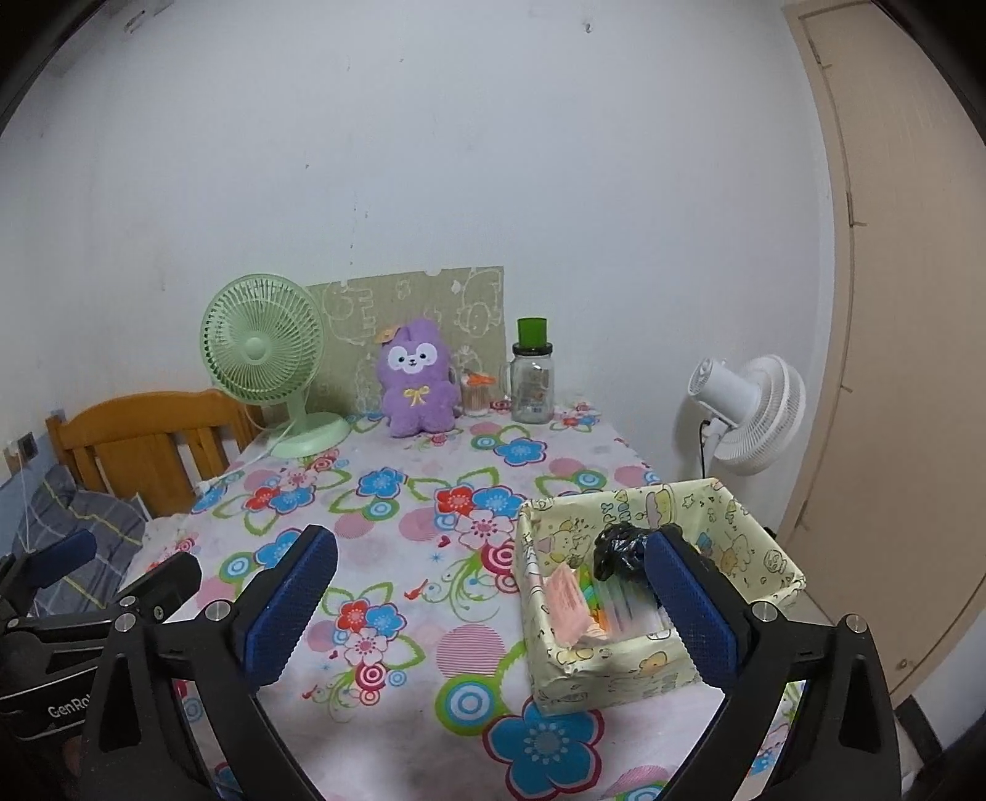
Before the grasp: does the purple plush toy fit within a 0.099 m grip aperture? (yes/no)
No
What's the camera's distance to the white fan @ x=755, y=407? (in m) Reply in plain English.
From where the picture was taken, the white fan @ x=755, y=407 is about 0.686 m away.
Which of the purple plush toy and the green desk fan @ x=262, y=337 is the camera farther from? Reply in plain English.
Checking the purple plush toy against the green desk fan @ x=262, y=337, the farther from the camera turns out to be the purple plush toy.
